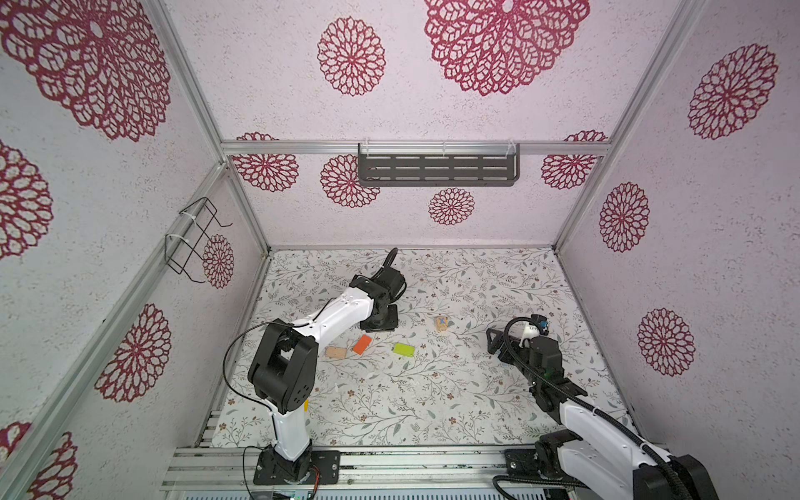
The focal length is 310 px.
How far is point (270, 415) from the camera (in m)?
0.535
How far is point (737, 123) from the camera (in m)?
0.620
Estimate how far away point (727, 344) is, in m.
0.647
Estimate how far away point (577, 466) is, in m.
0.597
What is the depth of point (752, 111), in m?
0.595
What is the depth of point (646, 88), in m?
0.812
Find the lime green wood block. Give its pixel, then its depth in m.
(403, 349), 0.961 m
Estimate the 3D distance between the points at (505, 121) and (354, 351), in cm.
82.1
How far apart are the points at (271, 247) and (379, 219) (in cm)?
46.7
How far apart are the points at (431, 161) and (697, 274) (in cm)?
73.8
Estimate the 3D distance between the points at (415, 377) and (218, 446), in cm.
53.9
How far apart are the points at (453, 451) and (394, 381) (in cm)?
23.3
